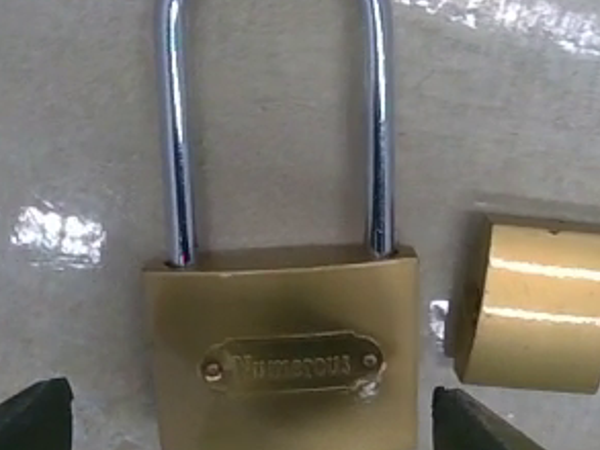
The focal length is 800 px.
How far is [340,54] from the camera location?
0.543 feet

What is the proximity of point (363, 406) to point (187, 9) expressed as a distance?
90mm

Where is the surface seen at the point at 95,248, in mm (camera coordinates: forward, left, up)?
(174, 45, -5)

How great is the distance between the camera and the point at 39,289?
0.578 feet

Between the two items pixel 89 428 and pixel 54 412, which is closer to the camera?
pixel 54 412

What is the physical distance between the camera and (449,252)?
0.577 feet

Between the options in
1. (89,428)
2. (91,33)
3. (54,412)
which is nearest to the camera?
(54,412)

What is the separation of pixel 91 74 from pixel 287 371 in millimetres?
73

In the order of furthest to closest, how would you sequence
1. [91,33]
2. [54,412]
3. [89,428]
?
[89,428], [91,33], [54,412]

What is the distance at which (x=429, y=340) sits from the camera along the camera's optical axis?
18.1 centimetres

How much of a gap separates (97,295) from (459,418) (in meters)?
0.089

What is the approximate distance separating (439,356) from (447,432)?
5.0 cm

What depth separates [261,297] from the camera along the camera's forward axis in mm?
162

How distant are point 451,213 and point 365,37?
4.2cm

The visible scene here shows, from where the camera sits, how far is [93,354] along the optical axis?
180 mm

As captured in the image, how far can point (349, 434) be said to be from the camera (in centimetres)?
17.0

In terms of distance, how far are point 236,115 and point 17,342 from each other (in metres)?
0.072

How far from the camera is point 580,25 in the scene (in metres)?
0.165

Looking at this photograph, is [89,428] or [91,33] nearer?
[91,33]

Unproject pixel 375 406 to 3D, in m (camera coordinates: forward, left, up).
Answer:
(0.169, -0.016, -0.039)

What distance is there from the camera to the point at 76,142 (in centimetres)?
16.9

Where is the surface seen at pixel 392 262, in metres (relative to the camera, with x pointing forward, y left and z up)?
(0.162, -0.019, -0.008)

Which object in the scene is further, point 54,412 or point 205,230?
point 205,230
